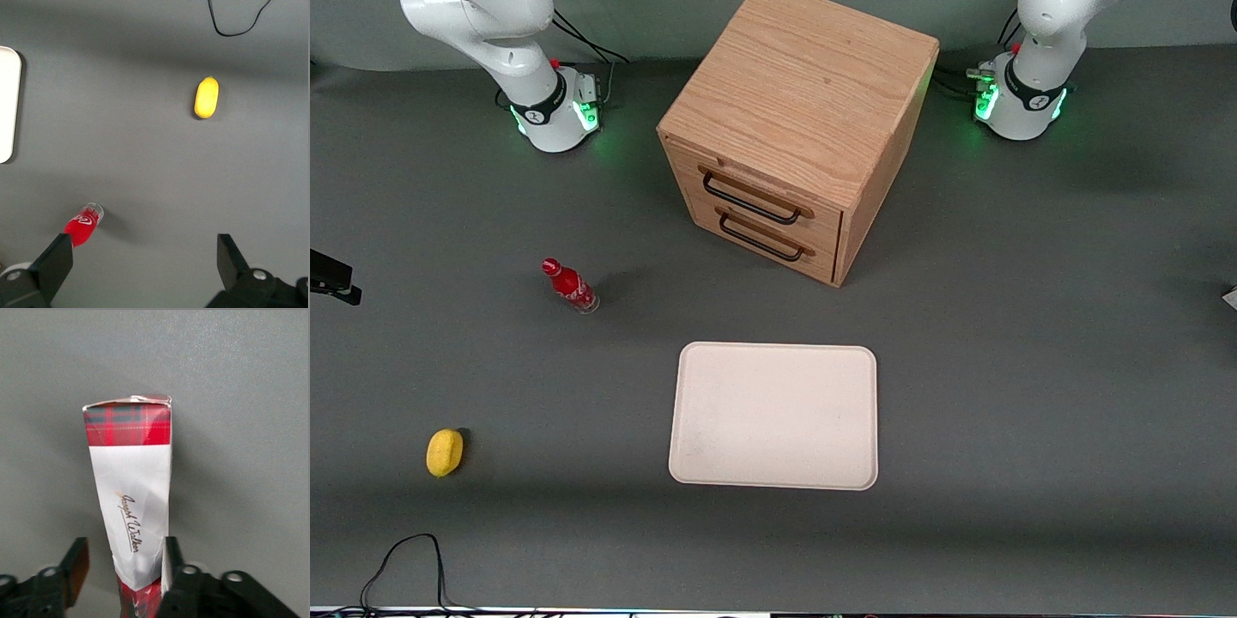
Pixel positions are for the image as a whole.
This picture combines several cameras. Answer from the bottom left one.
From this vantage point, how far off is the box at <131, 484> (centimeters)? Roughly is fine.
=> 12
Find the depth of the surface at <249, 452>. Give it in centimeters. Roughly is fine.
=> 22
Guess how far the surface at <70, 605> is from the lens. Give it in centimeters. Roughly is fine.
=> 12
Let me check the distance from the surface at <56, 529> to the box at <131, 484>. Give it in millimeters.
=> 176
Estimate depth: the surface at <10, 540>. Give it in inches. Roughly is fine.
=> 10
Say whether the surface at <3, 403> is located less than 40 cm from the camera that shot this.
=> Yes.
